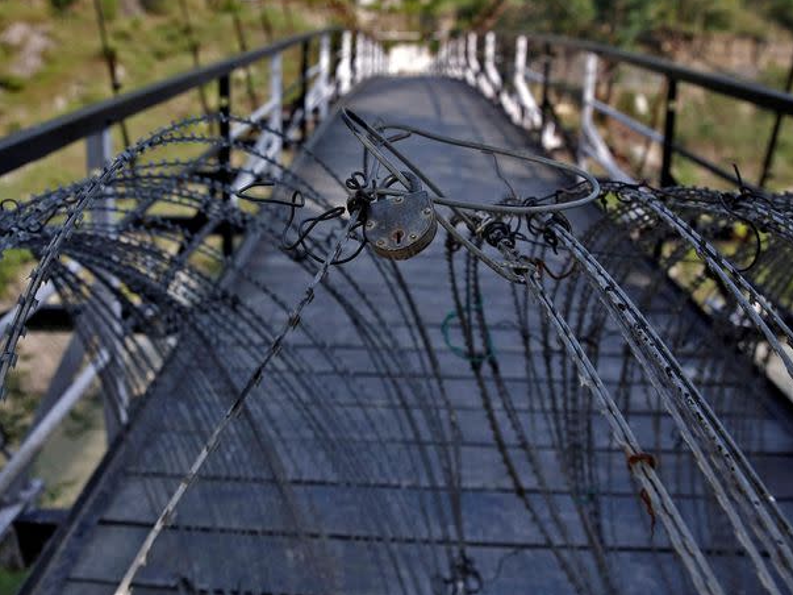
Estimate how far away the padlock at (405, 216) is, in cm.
112.3
